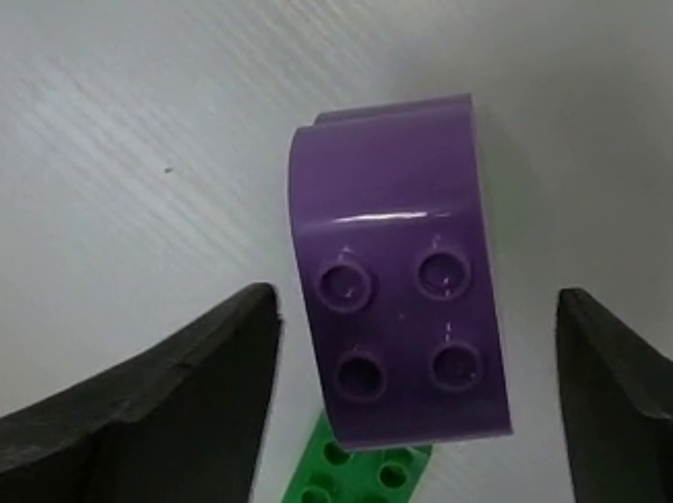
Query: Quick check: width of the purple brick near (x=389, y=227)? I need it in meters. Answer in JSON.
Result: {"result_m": 0.030}
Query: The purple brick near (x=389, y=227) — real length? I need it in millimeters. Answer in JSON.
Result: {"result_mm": 59}
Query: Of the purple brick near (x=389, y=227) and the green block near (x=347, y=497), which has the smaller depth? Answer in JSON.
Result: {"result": "purple brick"}
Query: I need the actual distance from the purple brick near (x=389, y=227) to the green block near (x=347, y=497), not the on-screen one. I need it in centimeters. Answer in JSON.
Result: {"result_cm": 11.8}
